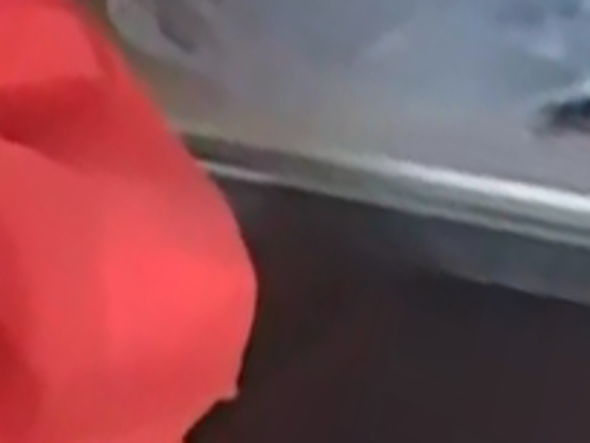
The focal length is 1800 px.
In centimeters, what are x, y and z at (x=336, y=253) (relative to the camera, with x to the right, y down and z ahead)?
(1.6, 1.2, 69.6)

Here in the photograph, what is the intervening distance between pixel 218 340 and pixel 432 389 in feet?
1.312

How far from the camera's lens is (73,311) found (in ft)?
1.160

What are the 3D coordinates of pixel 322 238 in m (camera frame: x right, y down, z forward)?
(0.011, 0.007, 0.696)

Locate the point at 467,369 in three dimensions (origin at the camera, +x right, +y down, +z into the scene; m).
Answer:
(0.068, 0.058, 0.708)

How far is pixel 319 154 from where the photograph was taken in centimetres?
70.2

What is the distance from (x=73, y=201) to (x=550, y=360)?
34.4cm

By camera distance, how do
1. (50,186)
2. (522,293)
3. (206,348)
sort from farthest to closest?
(522,293)
(50,186)
(206,348)

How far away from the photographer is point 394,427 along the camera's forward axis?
29.44 inches

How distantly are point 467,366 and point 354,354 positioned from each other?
4.9 cm

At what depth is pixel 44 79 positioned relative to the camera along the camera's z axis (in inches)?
18.28

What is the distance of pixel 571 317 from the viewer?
66.4 cm

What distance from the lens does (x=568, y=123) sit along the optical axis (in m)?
0.700

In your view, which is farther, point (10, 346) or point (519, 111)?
point (519, 111)

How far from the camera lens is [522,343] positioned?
687mm

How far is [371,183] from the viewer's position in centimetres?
68.4

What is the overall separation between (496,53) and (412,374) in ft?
0.437

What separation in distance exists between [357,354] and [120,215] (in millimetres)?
364

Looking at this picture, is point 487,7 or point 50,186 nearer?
point 50,186

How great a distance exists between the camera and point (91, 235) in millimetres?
368

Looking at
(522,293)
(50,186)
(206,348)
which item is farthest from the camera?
(522,293)
